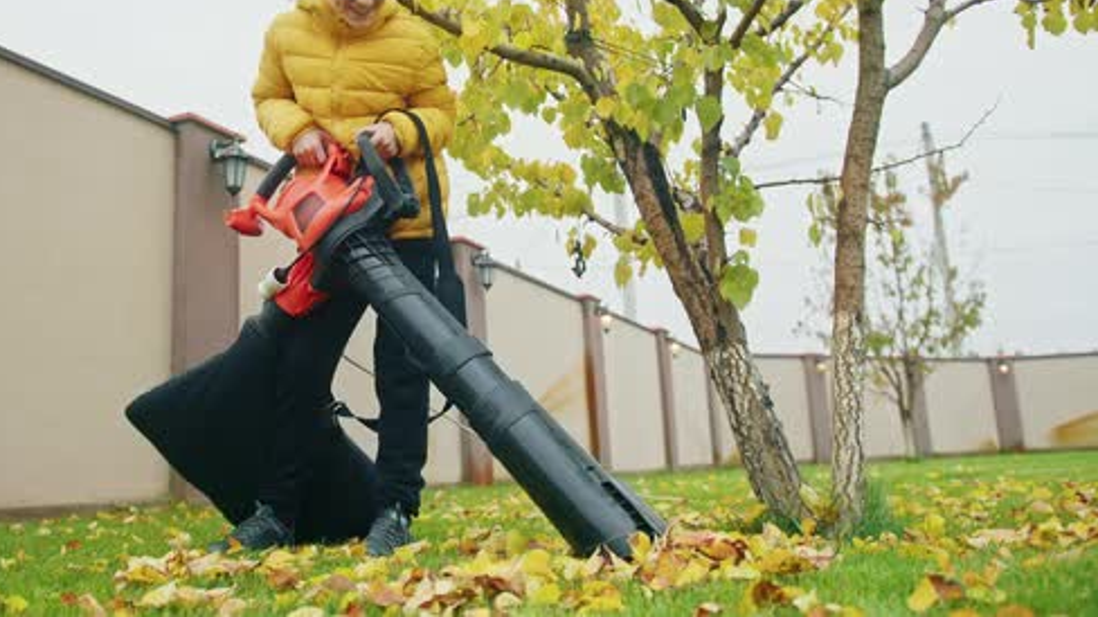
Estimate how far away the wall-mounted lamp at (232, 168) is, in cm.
619.5
